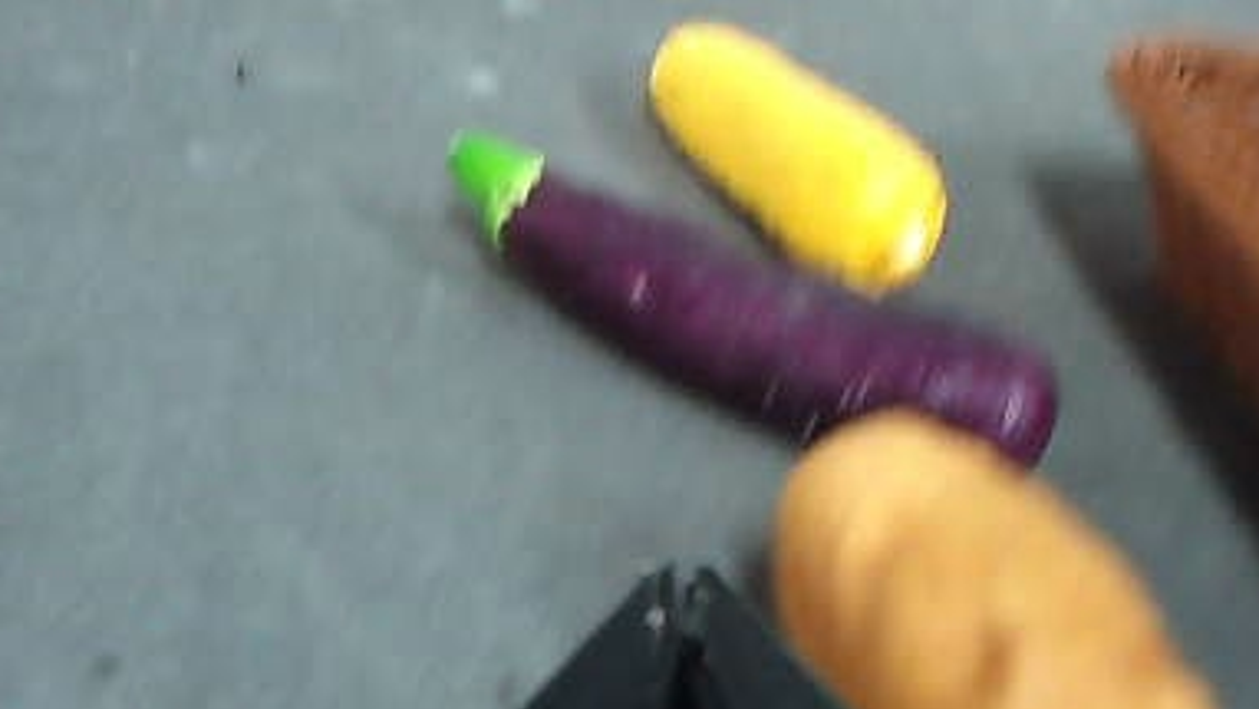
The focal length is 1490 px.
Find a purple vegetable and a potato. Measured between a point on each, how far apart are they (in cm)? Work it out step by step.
Purple vegetable: at (756, 311), depth ~ 36.0 cm
Potato: at (1003, 647), depth ~ 24.2 cm
Gap in the image plane ~ 6.4 cm
Depth gap = 36.0 - 24.2 = 11.8 cm
Straight-line distance = sqrt(gap in the image plane**2 + depth gap**2) = sqrt(6.4**2 + 11.8**2) = 13.4 cm
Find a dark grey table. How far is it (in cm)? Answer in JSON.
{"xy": [34, 281], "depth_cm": 36.5}
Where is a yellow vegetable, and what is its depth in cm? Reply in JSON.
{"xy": [795, 153], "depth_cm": 43.3}
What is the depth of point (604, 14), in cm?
57.2
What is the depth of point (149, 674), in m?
0.273
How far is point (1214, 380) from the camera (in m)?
0.432
